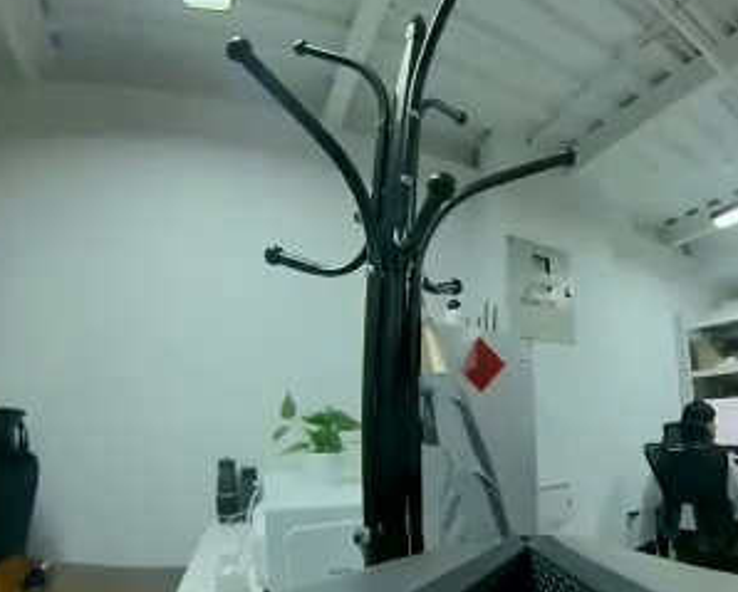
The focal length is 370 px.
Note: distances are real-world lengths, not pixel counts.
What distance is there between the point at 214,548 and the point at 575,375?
5.923 feet

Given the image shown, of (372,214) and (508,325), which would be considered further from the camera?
(508,325)

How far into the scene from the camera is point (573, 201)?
6.862ft

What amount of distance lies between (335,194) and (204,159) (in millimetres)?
645

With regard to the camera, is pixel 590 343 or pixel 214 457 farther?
pixel 590 343

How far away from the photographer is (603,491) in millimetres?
1648

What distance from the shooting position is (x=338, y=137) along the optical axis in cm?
202.8

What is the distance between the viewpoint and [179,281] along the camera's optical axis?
1640 millimetres

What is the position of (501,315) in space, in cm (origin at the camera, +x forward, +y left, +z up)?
(172.6, -62.9, -9.0)

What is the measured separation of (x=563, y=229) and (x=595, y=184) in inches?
24.82

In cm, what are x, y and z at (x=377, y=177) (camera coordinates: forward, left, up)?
(39.9, -0.6, 12.4)

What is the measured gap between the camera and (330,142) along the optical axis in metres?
0.35

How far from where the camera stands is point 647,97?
149.7 cm

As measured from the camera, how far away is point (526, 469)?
1202 mm

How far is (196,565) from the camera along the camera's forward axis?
92.5 cm

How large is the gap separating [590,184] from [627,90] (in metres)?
0.77

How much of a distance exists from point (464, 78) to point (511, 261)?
0.99 meters

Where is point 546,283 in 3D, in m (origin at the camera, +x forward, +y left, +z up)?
(1.838, -0.924, 0.083)

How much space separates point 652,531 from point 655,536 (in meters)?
0.06

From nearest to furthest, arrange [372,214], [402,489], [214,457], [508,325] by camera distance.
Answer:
[402,489] → [372,214] → [214,457] → [508,325]

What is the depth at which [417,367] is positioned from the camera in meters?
0.34

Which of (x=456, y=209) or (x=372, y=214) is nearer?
(x=372, y=214)

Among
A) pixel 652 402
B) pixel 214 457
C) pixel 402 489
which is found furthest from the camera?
pixel 652 402
